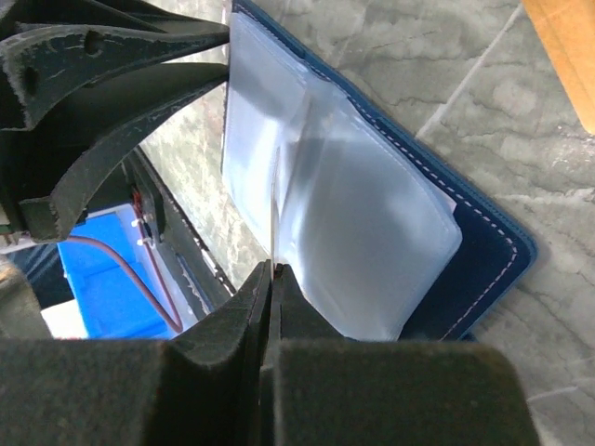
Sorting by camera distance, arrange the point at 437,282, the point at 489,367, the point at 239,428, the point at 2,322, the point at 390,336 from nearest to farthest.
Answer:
the point at 489,367 → the point at 239,428 → the point at 2,322 → the point at 437,282 → the point at 390,336

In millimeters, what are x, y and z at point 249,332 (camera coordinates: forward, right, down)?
(83, -10, 23)

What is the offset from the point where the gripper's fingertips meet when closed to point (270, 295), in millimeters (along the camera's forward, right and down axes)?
(-41, 1, 2)

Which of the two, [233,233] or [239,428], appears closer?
[239,428]

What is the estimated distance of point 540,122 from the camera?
0.294 ft

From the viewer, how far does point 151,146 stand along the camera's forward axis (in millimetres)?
408

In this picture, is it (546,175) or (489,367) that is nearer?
(489,367)

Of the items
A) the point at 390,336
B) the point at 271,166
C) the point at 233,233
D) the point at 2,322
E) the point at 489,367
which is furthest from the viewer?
the point at 233,233

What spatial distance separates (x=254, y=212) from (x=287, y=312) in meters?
0.118

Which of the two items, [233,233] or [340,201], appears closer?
[340,201]

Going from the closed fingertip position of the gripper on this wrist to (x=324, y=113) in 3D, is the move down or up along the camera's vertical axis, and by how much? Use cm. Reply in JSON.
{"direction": "up", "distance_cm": 5.7}

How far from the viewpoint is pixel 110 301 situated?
62.1 centimetres

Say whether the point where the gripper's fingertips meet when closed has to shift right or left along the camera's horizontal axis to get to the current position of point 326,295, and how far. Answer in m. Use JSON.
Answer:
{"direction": "right", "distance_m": 0.021}

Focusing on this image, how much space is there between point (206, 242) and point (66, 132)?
0.194m

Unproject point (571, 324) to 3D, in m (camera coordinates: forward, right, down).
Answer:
(0.097, 0.066, 0.024)

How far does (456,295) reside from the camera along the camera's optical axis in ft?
0.394

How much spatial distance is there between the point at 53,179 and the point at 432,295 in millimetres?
130

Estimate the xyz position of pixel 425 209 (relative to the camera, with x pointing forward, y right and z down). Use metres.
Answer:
(0.119, 0.037, -0.004)

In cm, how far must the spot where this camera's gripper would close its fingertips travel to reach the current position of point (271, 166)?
5.4

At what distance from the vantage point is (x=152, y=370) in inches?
1.25

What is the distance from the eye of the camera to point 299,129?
157mm

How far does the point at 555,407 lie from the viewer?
0.351 feet

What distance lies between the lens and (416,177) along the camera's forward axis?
0.118 meters

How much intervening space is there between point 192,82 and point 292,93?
0.064 metres

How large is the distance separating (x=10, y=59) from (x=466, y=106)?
11.5cm

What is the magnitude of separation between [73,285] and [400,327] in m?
0.632

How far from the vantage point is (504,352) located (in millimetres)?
116
